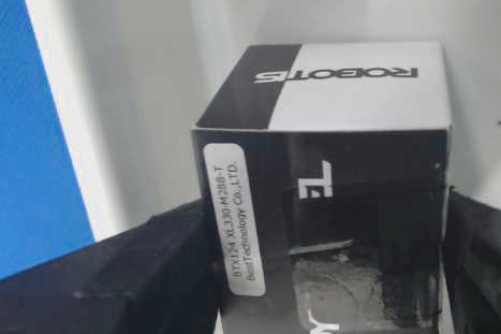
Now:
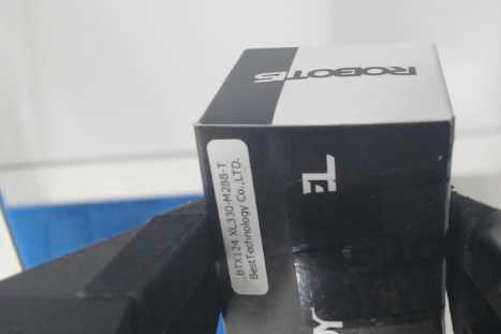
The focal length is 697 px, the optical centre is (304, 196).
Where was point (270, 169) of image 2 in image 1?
moved
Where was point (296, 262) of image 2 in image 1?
moved
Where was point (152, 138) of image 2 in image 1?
out of view
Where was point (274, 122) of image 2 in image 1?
moved
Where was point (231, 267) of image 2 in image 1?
moved
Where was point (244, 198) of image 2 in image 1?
moved
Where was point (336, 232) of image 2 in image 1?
moved
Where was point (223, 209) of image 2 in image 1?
moved
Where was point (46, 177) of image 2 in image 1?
out of view
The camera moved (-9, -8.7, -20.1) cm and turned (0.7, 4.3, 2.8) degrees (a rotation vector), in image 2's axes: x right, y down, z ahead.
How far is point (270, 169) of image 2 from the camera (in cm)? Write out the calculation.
Same point in image 1: it moved, so can't triangulate
Estimated depth: about 13.2 cm
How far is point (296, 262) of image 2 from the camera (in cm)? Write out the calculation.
Same point in image 1: it moved, so can't triangulate
Estimated depth: about 14.3 cm
